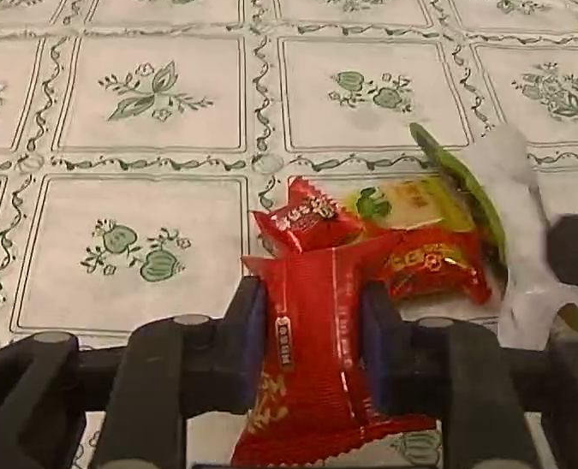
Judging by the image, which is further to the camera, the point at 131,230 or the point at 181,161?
the point at 181,161

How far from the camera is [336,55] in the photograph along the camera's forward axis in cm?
30.5

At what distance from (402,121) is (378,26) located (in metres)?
0.071

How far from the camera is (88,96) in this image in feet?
0.917

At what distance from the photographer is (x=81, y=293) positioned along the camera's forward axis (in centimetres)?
21.8

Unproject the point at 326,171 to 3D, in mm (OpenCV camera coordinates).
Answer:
(15, -26, 261)

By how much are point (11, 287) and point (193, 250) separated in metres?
0.069

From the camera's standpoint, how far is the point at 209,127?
27.3cm

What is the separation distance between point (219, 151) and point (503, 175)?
0.115m

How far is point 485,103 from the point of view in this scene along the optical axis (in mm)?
291

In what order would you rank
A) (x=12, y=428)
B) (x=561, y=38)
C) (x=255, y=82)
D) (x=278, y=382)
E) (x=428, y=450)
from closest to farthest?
(x=12, y=428) → (x=278, y=382) → (x=428, y=450) → (x=255, y=82) → (x=561, y=38)

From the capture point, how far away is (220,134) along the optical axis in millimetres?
270

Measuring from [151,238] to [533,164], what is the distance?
16.6 cm

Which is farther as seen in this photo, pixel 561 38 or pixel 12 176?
pixel 561 38

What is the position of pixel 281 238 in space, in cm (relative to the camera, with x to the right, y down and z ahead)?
(-0.3, 0.1, 21.9)

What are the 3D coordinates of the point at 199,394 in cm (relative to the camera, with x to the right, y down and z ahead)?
(-1.5, 2.6, 10.2)

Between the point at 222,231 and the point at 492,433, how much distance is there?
17.6 centimetres

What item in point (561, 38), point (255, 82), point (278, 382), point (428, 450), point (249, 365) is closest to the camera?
point (249, 365)

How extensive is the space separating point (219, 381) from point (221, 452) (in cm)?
9.1

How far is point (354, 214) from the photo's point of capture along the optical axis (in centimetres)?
24.2

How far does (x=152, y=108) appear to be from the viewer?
27.7 cm

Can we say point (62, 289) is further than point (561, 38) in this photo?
No

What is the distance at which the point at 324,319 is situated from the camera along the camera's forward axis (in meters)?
0.147
